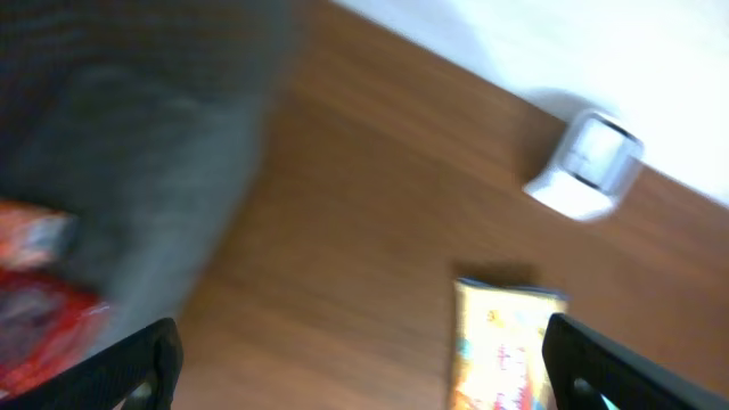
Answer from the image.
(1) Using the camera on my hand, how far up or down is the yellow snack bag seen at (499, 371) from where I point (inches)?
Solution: In gripper coordinates, the vertical delta from the gripper's pointing axis to the yellow snack bag seen at (499, 371) is 12.2 in down.
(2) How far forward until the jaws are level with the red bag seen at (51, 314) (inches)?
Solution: Projected onto the approach axis, the distance from the fingertips to the red bag seen at (51, 314) comes to 8.4 in.
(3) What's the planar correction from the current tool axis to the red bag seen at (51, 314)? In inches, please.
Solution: To center the red bag seen at (51, 314) on the tool axis, the gripper moves 12.5 in left and 7.5 in down.
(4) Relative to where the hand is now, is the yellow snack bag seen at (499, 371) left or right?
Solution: To grasp the yellow snack bag seen at (499, 371), the jaws have to slide right.
